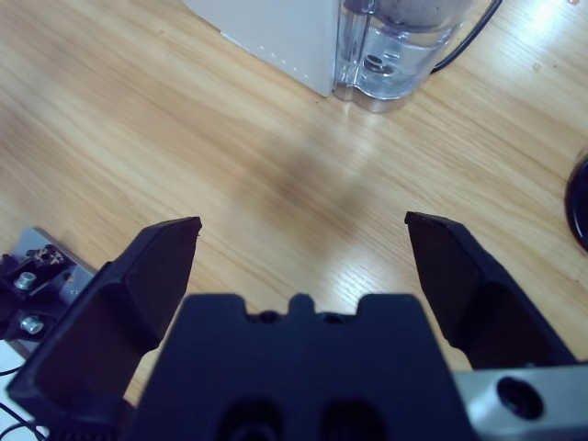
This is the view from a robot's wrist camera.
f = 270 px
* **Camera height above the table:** 261 millimetres.
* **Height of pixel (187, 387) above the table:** 219 millimetres.
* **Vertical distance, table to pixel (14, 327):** 47 millimetres.
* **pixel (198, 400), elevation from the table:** 221 millimetres.
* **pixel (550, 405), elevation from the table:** 215 millimetres.
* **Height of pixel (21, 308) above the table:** 46 millimetres.
